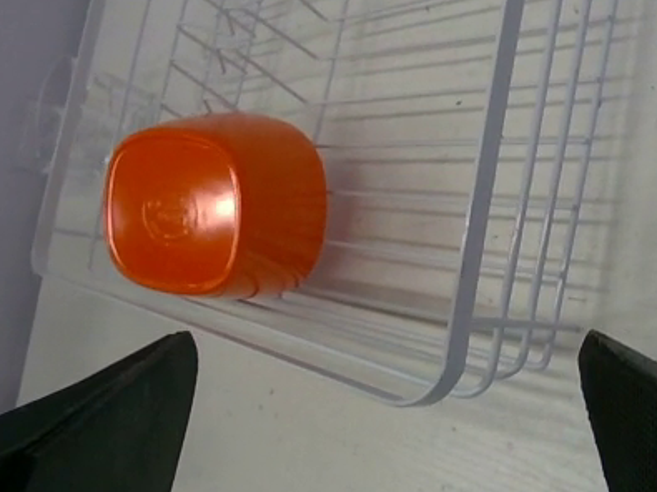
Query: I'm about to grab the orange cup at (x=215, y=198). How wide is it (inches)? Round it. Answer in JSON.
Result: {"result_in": 5}
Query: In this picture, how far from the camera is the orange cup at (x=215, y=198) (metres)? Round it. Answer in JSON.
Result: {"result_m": 0.32}
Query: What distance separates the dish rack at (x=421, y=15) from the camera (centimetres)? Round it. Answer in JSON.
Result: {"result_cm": 41}
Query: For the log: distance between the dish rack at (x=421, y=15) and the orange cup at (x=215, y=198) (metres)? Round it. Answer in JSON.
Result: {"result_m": 0.18}
